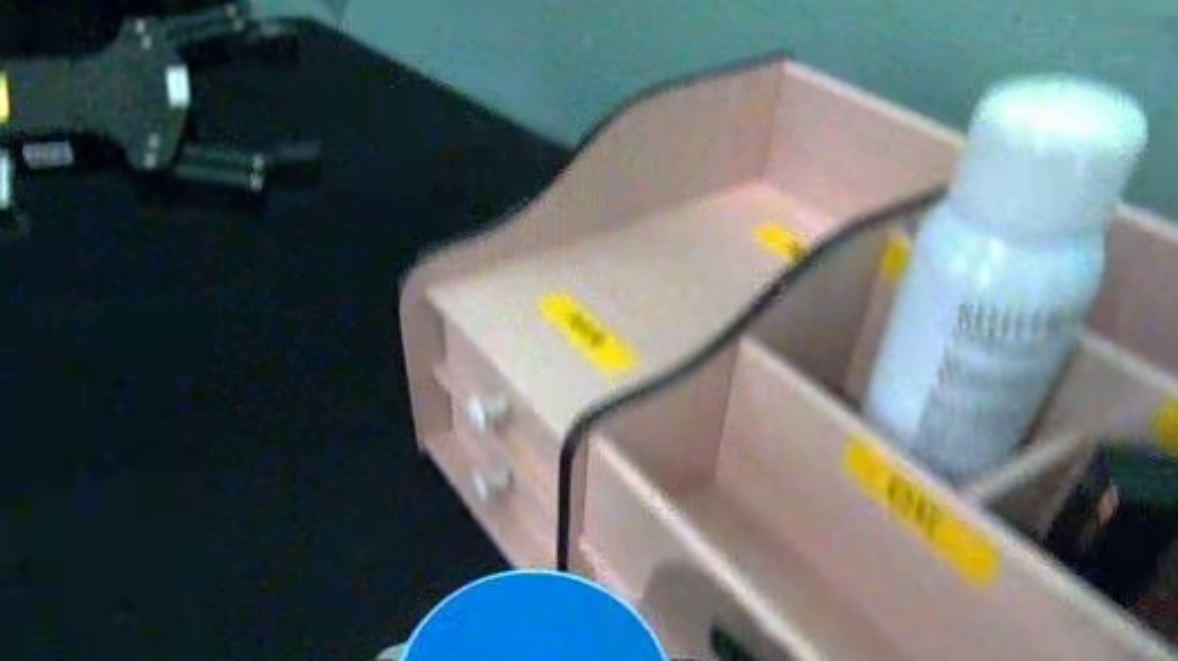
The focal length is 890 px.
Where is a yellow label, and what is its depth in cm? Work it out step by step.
Position in the image: (962, 547)
Edges: (847, 451), (993, 573)
Apparent size = sqrt((993 - 847)**2 + (573 - 451)**2) = 190 px
Actual size ~ 4.8 cm
Depth = focal length * actual size / apparent size = 890 * 4.8 / 190 = 22.5 cm
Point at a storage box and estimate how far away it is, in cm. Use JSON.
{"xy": [642, 355], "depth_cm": 31.2}
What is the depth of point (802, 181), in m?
0.38
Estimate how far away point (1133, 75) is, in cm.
33.3
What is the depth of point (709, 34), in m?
0.48
